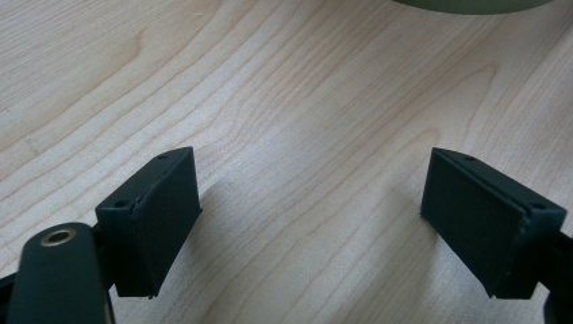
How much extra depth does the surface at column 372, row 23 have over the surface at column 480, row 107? 2.2 centimeters
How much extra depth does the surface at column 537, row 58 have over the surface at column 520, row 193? 7.0 centimeters
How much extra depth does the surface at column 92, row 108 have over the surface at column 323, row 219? 2.0 centimeters
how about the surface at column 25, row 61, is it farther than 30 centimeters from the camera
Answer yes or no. no
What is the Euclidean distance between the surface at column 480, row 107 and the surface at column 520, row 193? 7.1 centimeters
